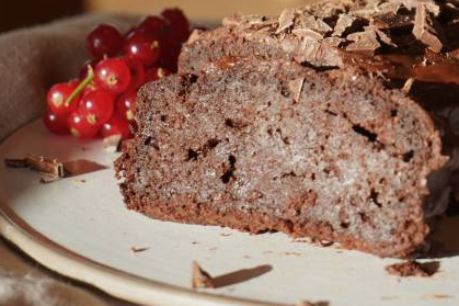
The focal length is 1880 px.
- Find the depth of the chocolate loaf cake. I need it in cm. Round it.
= 54
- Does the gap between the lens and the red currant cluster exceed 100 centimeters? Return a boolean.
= false
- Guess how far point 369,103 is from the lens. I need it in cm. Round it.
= 54
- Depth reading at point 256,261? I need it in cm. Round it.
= 52
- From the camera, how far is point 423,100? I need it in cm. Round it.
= 54
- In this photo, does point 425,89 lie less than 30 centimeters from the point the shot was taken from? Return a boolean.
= false
